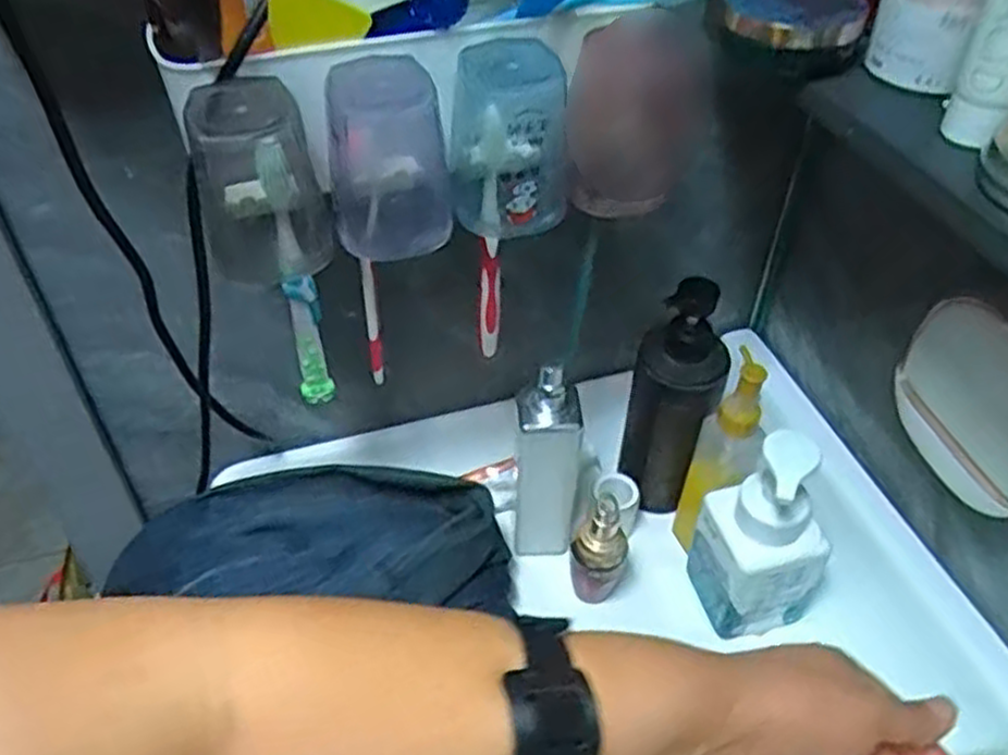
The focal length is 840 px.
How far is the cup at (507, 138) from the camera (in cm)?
42.6
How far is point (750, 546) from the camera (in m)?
0.526
